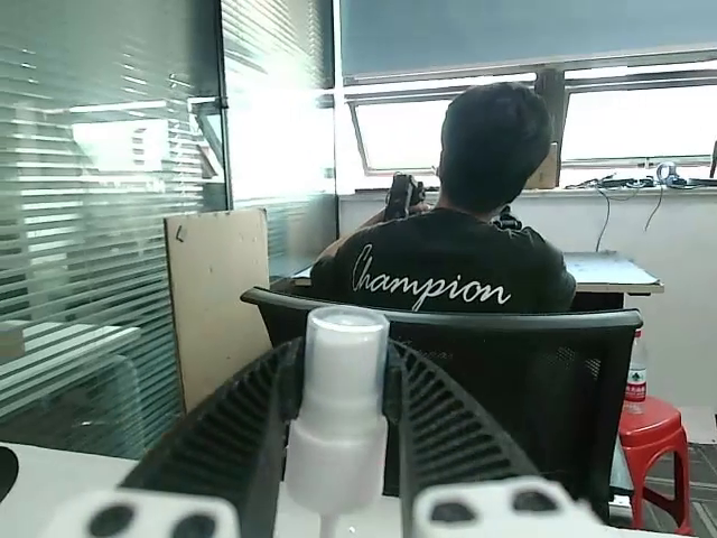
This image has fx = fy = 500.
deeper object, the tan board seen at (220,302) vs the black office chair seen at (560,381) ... The tan board.
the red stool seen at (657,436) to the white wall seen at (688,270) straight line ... 82.4 cm.
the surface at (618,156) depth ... 193.4 cm.
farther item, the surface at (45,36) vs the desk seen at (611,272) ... The desk seen at (611,272).
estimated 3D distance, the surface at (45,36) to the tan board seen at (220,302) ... 64.5 cm.
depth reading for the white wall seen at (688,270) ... 184.6 cm.
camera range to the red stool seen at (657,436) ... 128.3 cm.
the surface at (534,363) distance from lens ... 59.0 cm.
